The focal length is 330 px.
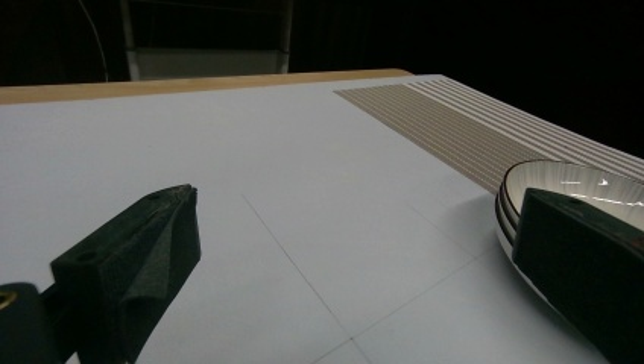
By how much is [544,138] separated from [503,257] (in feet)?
0.981

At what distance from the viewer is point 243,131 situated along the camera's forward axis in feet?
1.127

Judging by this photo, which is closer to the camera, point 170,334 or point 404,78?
point 170,334

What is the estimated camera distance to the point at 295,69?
71.33 inches

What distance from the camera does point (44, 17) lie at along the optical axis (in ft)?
3.985

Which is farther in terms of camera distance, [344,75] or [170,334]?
[344,75]

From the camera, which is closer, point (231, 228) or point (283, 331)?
point (283, 331)

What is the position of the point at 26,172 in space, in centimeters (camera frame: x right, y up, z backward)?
(-21.5, 0.7, -23.8)

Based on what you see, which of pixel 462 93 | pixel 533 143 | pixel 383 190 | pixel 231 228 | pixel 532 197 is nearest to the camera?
pixel 532 197

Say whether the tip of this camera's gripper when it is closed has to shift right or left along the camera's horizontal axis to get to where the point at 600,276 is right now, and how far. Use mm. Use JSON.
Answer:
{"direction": "right", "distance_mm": 48}

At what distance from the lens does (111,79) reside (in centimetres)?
142.9

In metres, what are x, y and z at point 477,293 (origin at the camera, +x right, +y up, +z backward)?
(0.102, -0.073, -0.215)

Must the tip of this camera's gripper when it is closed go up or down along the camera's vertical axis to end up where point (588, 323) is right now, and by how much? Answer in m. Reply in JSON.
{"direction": "down", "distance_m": 0.023}

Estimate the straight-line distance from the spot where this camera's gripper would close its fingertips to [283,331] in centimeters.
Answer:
9.7

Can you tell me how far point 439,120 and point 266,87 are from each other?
243 millimetres

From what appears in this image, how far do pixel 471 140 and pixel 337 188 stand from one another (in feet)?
0.735

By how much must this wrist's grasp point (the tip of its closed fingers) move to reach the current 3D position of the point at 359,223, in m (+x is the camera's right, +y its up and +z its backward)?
(0.019, -0.024, -0.140)

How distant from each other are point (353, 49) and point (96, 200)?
1.723 metres

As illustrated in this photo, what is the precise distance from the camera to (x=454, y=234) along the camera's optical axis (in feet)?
0.853

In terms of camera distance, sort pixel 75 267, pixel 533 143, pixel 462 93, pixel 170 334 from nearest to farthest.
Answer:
pixel 75 267, pixel 170 334, pixel 533 143, pixel 462 93

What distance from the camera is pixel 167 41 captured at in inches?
57.52

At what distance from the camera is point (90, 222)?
0.692 feet

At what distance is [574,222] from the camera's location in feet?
0.240

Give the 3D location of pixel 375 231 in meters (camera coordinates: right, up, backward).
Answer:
(0.040, -0.037, -0.249)

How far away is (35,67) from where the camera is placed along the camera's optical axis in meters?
1.263

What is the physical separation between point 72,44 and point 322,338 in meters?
1.621

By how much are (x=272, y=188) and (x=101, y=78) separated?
151.9 cm
